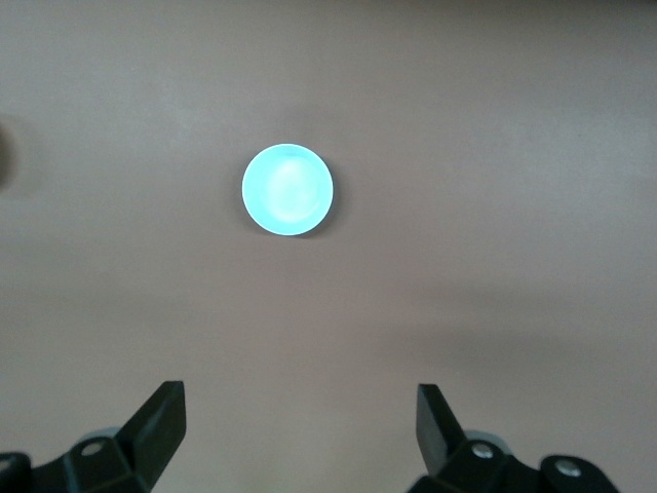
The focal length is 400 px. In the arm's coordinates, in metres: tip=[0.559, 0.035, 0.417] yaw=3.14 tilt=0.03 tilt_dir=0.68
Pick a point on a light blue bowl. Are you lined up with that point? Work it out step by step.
Light blue bowl: pixel (285, 184)
Where the gripper would land: (327, 250)
Offset right in the picture ~ -0.057 m
Offset up in the picture ~ 0.095 m
Picture right, in the arm's axes = (cos(yaw), sin(yaw)) = (cos(3.14), sin(3.14)) = (-1.000, 0.002)
Picture up, in the arm's axes = (-sin(yaw), cos(yaw)) = (-0.002, -1.000)
Move = offset right * picture right + offset up * picture up = -0.057 * (-1.000, 0.002) + 0.095 * (-0.002, -1.000) = (0.057, -0.095) m
New position = tip + move = (0.559, 0.035) + (0.057, -0.095) = (0.616, -0.060) m
Distance to move = sqrt(0.057**2 + (-0.095)**2) = 0.111 m
Lined up (within 0.02 m)? 0.111 >= 0.02, so no
